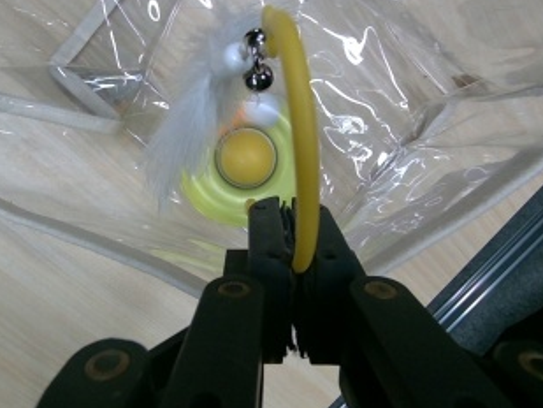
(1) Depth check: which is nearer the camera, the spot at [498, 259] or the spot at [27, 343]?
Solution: The spot at [27, 343].
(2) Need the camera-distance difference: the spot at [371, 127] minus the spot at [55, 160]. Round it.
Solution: 5 cm.
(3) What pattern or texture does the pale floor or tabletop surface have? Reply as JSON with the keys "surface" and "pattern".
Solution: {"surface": "pale floor or tabletop", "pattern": "wood grain"}
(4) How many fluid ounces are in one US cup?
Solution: 8 fluid ounces
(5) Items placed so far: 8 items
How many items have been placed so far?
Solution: So far, 8 items have been placed.
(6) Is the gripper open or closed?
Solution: The gripper is closed on a yellow strip or band.
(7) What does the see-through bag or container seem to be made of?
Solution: Clear flexible plastic
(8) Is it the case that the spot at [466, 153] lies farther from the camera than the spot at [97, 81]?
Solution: Yes.
